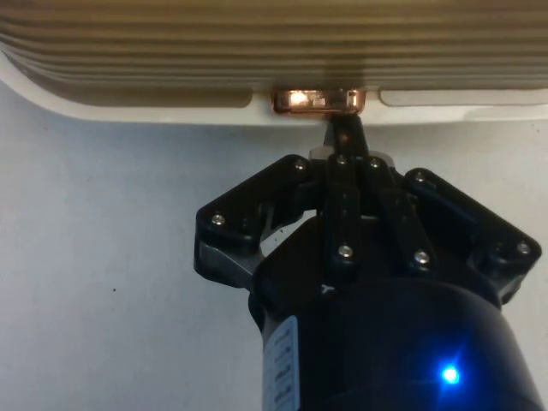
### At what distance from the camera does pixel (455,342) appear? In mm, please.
111 millimeters

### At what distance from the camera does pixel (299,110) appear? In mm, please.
238 millimeters

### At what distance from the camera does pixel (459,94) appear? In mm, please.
248 millimeters

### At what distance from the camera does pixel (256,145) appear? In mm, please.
400 millimeters

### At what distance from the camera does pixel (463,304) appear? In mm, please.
121 millimeters

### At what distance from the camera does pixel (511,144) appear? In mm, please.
391 millimeters

